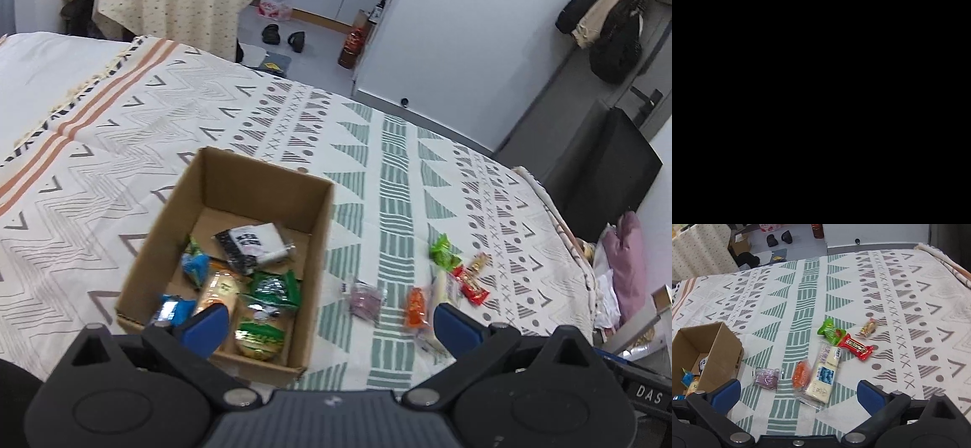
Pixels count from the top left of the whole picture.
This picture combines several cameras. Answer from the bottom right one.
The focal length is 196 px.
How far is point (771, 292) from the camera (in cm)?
59.8
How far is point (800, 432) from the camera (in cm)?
29.4
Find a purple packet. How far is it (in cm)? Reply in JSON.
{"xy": [766, 378], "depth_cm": 35.8}
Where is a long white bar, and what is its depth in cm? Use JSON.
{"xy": [823, 374], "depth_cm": 32.9}
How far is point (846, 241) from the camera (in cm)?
150.3
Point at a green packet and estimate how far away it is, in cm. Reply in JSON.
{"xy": [830, 329], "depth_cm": 39.8}
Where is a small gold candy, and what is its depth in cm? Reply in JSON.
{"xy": [869, 327], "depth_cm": 39.1}
